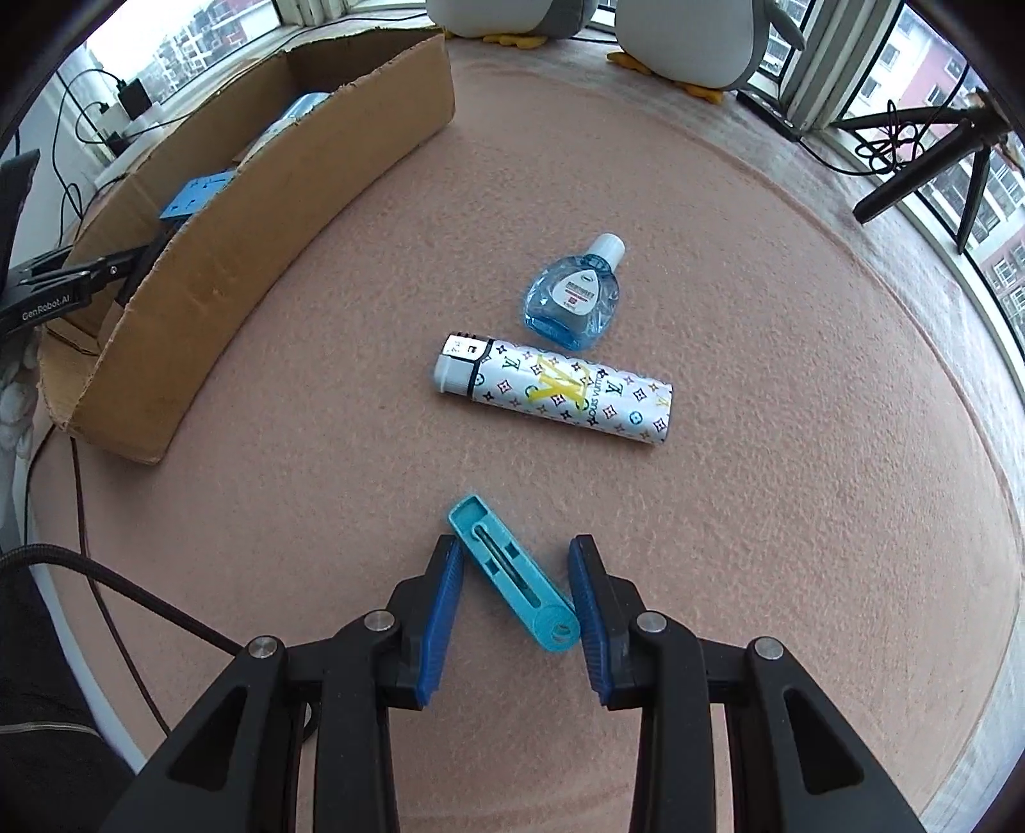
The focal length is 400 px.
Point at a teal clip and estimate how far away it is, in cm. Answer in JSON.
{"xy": [512, 587], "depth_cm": 10.8}
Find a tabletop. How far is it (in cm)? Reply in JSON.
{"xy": [801, 513], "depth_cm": 12.7}
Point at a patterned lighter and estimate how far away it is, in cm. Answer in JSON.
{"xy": [554, 391], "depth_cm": 12.8}
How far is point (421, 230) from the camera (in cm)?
15.7
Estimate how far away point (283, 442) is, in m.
0.14
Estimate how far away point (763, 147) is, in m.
0.18
